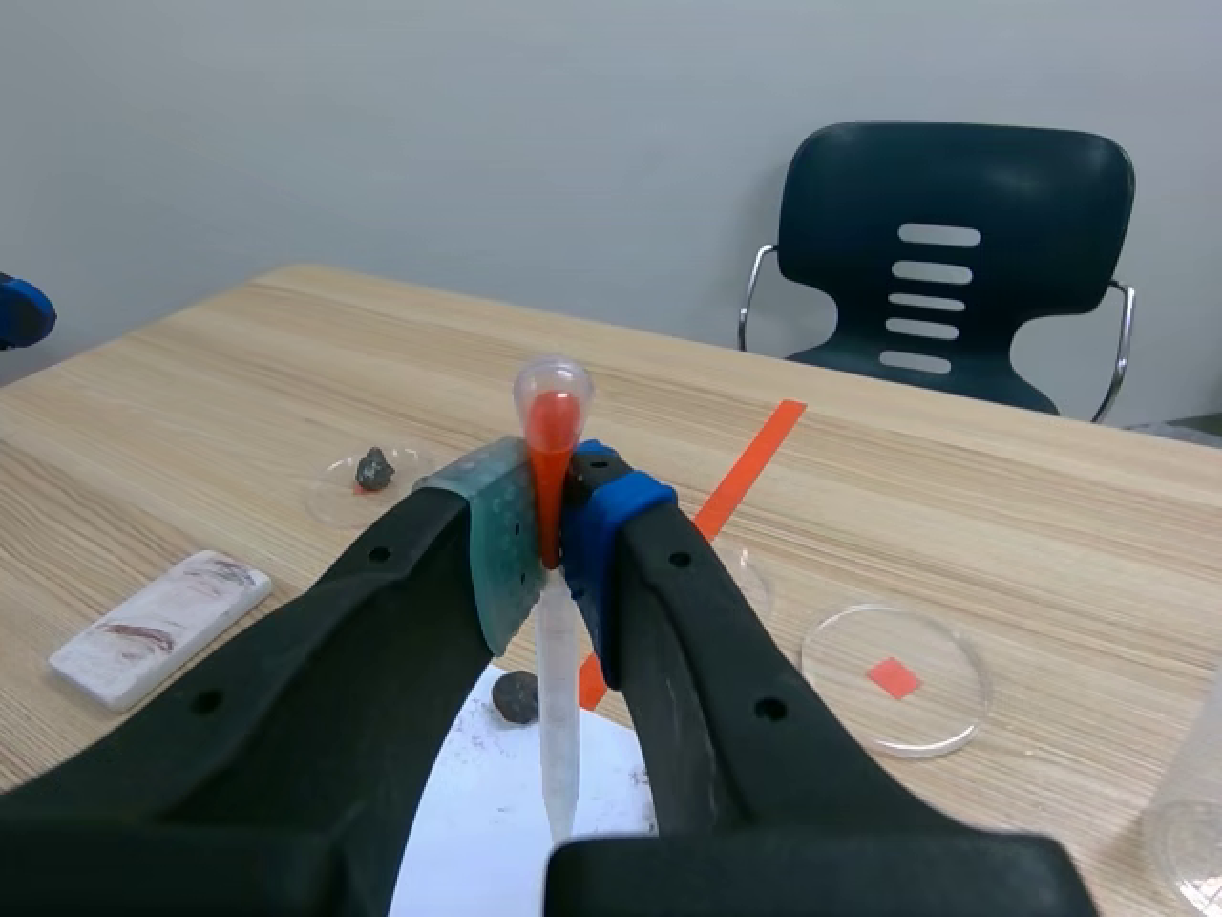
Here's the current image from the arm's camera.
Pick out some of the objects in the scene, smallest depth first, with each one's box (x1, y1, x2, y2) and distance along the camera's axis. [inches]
- white sheet of paper: [390, 667, 655, 917], 12.6 in
- dark gray rock: [491, 671, 538, 724], 14.2 in
- clear petri dish: [802, 604, 993, 758], 14.7 in
- clear petri dish: [710, 535, 773, 625], 17.8 in
- red tape strip: [579, 399, 806, 711], 19.5 in
- dark gray rock: [355, 447, 395, 491], 20.8 in
- clear petri dish: [307, 443, 437, 529], 20.8 in
- dark green chair: [739, 122, 1136, 422], 41.8 in

